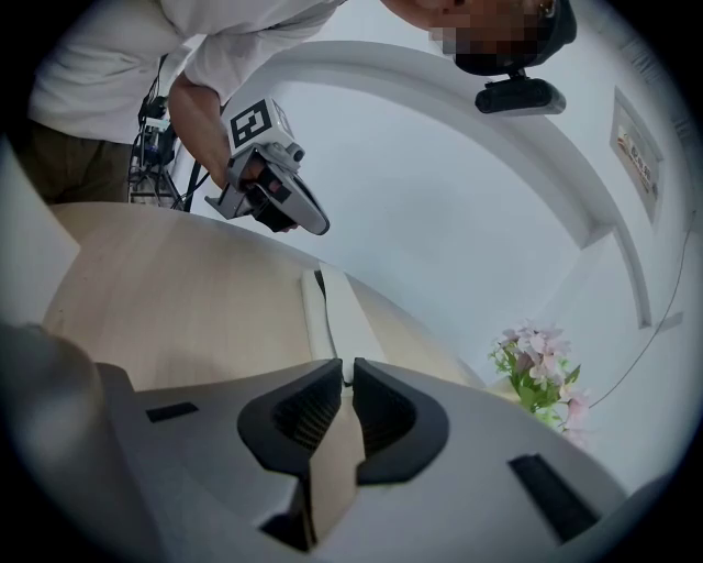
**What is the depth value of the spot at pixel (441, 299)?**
559 millimeters

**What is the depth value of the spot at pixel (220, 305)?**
118 millimeters

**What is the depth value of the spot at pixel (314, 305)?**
173 millimeters

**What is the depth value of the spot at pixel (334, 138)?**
557 millimeters

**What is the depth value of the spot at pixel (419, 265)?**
563 millimeters

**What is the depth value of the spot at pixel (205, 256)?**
146 millimeters

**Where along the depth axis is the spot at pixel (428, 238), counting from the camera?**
532 millimeters

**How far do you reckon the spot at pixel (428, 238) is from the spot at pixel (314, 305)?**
499 millimeters

